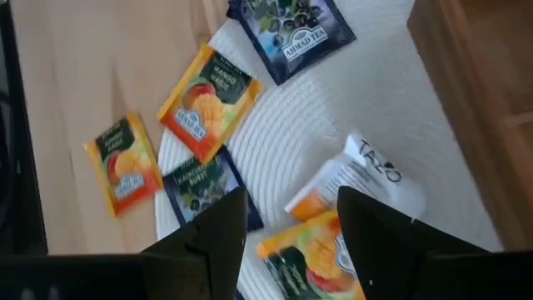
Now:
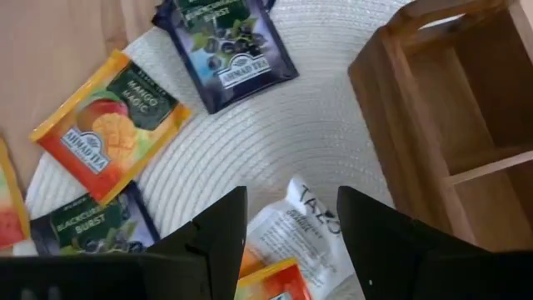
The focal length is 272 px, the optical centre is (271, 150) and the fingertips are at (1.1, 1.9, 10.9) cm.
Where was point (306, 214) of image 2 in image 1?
[366, 165]
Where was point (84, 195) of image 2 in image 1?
[192, 157]
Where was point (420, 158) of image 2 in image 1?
[477, 103]
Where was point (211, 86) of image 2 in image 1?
[277, 61]
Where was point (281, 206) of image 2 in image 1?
[342, 159]
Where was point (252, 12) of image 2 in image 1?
out of view
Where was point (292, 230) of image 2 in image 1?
[353, 179]
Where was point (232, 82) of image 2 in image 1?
[294, 55]
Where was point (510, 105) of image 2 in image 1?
out of view
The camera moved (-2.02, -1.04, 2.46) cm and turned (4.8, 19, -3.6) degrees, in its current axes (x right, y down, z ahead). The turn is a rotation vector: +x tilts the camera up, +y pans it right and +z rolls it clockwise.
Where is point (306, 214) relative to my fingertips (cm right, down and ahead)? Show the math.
In image 1: (366, 165)
Lens distortion: small
Corrected for the turn = (366, 165) rotated by (-4.8, -19, 3.6) degrees = (271, 190)
Parallax in x = 271 - 306 = -35 px
Pixels from centre = 271 - 271 = 0 px
Depth = (focal length * move right - pixels from centre * move ahead) / parallax = (272 * (-2.02) - 0 * 2.46) / (-35) = (-549.44 - 0) / (-35) = -549.44 / (-35) = 15.7 cm
Right of the camera = (x - centre x) * depth / focal length = (306 - 271) * 15.7 / 272 = 2.0 cm
Down from the camera = (y - centre y) * depth / focal length = (214 - 150) * 15.7 / 272 = 3.7 cm
From the fingertips = (right, down, depth) - fingertips = (2.0, 3.7, 15.7) - (1.1, 1.9, 10.9) = (0.9, 1.8, 4.8) cm
Between the fingers? no
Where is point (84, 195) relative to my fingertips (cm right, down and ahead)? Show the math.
In image 1: (192, 157)
Lens distortion: small
Corrected for the turn = (192, 157) rotated by (-4.8, -19, 3.6) degrees = (77, 174)
Parallax in y = 174 - 195 = -21 px
Pixels from centre = 174 - 150 = 24 px
Depth = (focal length * move down - pixels from centre * move ahead) / parallax = (272 * (-1.04) - 24 * 2.46) / (-21) = (-282.88 - 59.04) / (-21) = -341.92 / (-21) = 16.3 cm
Right of the camera ≈ -11.4 cm
Down from the camera ≈ 2.7 cm
From the fingertips = (right, down, depth) - fingertips = (-11.4, 2.7, 16.3) - (1.1, 1.9, 10.9) = (-12.5, 0.8, 5.4) cm
Between the fingers? no
